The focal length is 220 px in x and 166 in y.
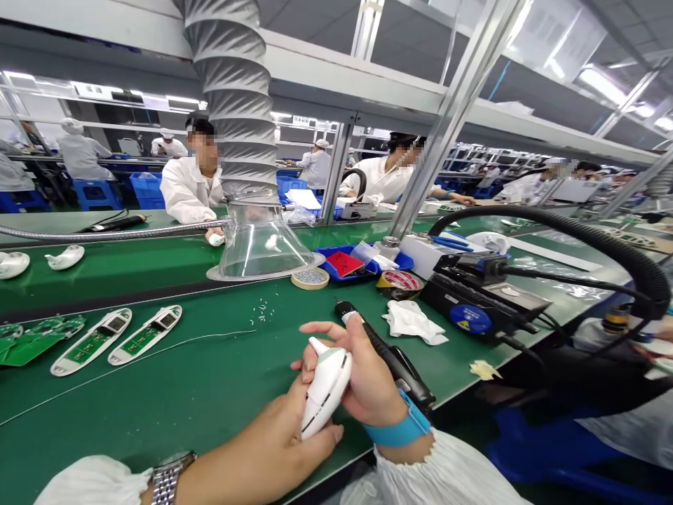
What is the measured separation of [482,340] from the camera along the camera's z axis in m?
0.440

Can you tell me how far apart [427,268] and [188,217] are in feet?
2.511

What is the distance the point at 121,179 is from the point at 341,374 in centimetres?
587.5

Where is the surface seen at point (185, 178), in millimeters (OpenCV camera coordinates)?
(-632, -415, 821)

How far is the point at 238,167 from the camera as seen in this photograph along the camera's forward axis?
9.93 inches

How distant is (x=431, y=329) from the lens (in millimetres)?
413

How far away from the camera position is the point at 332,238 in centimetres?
108.3

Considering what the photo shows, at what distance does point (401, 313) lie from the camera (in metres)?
0.426

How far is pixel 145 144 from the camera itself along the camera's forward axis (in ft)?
9.437

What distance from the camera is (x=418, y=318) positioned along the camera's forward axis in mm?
424

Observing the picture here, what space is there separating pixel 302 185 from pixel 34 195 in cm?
333.3

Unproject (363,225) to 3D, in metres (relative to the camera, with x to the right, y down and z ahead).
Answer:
(0.119, -0.167, 1.080)

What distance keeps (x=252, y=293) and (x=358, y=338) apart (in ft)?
0.893

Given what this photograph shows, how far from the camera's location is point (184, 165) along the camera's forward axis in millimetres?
841

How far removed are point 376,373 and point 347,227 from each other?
0.872 m

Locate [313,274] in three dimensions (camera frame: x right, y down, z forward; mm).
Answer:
(-55, 68, 502)

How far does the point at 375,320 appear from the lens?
16.26 inches

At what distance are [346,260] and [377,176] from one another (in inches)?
44.64
